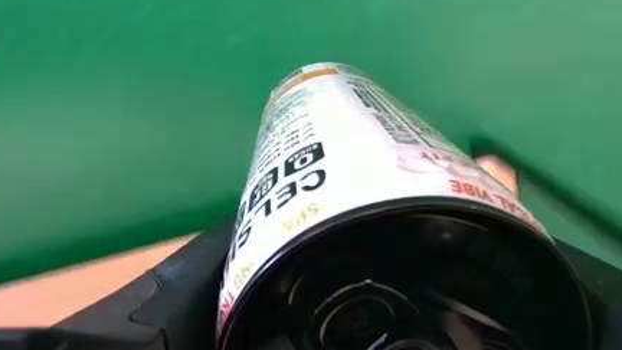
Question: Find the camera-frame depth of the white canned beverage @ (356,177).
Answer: 7 cm

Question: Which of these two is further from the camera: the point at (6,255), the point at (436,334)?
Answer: The point at (6,255)

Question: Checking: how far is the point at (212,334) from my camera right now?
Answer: 8 cm

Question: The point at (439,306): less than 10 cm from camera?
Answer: Yep

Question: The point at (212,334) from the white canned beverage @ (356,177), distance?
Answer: 3 cm

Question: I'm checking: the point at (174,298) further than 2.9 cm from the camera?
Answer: Yep

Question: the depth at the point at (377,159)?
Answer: 8 cm

